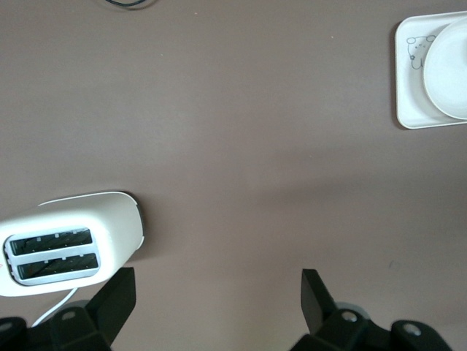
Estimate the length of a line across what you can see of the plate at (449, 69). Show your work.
True span: about 16.7 cm
Edge pixels: (445, 28), (445, 113)
Span in pixels = 113 - 28 = 85 px
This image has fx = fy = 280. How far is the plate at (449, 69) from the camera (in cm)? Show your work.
Distance = focal length * true span / span in pixels = 280 * 16.7 / 85 = 55.0 cm
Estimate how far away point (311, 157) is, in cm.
60.3
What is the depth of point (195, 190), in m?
0.603
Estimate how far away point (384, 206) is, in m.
0.625
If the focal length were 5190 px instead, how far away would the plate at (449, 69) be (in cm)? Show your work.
Distance = focal length * true span / span in pixels = 5190 * 16.7 / 85 = 1019.7 cm
